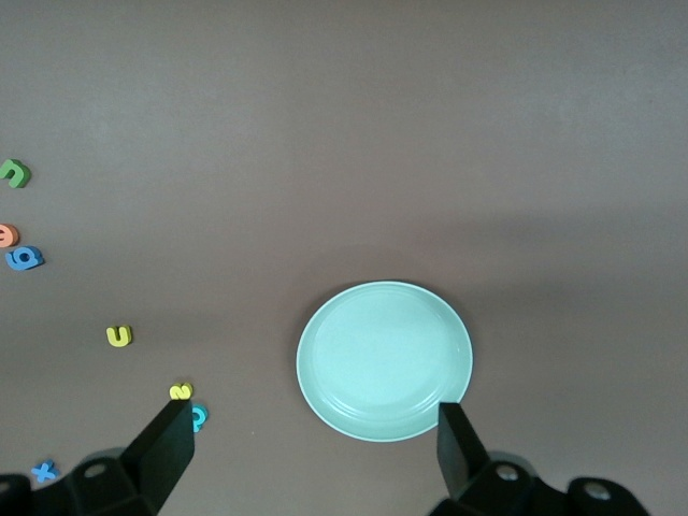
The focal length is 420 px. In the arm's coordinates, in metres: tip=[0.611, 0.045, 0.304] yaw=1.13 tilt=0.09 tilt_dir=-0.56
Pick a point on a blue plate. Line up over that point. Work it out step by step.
Blue plate: pixel (385, 354)
Where the gripper would land: (336, 257)
Offset right in the image ≈ 0.056 m
Offset up in the image ≈ -0.115 m
Image right, in the arm's axes = (cos(yaw), sin(yaw)) = (cos(1.13), sin(1.13)) = (0.427, 0.904)
Image up, in the arm's axes = (-sin(yaw), cos(yaw)) = (-0.904, 0.427)
Move = offset right · image right + offset up · image up = 0.056 · (0.427, 0.904) + (-0.115) · (-0.904, 0.427) = (0.128, 0.002) m
New position = tip + move = (0.611, 0.045) + (0.128, 0.002) = (0.739, 0.047) m
Length of the move = √(0.128² + 0.002²) = 0.128 m
Lined up before the move (within 0.02 m)? 0.128 ≥ 0.02, so no
